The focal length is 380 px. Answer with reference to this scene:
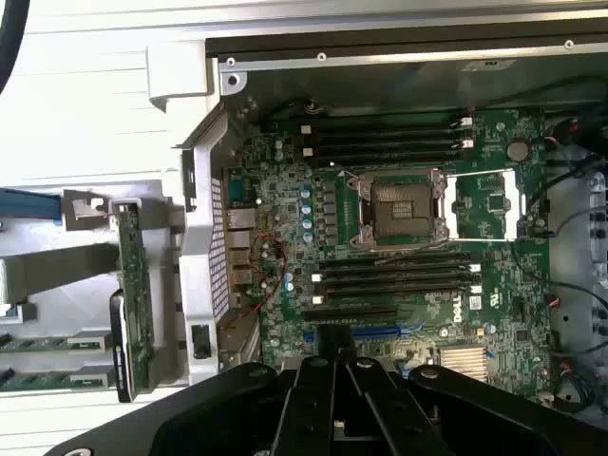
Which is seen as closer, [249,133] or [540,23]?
[540,23]

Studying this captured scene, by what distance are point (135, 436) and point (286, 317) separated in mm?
294

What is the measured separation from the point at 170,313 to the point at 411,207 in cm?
26.1

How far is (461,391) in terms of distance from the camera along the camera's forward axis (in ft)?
0.31

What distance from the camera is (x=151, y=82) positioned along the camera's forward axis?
0.21 metres

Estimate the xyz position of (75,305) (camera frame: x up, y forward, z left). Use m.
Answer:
(-0.073, 0.369, 0.227)

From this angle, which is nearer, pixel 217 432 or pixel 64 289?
pixel 217 432

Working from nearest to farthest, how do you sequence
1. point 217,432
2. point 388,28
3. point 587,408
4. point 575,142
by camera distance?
1. point 217,432
2. point 388,28
3. point 575,142
4. point 587,408

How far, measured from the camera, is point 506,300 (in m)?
0.37

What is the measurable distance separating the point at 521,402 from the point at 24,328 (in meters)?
0.44

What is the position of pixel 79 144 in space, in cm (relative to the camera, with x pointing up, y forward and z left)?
(8.8, 37.2, 22.6)

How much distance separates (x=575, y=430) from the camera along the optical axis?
0.256 feet

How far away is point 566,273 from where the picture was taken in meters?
0.37

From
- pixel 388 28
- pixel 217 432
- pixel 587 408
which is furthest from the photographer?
pixel 587 408

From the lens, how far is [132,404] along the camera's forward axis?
379 mm

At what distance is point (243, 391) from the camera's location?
0.09 meters

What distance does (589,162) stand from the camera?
34.3cm

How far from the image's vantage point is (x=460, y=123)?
34.3cm

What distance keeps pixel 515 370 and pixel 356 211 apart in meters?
0.23

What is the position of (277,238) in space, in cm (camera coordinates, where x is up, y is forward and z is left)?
(-0.7, 36.0, 2.5)

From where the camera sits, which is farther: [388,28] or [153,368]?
[153,368]

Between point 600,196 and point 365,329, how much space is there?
0.840 ft

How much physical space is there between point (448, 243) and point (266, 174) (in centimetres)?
18.8
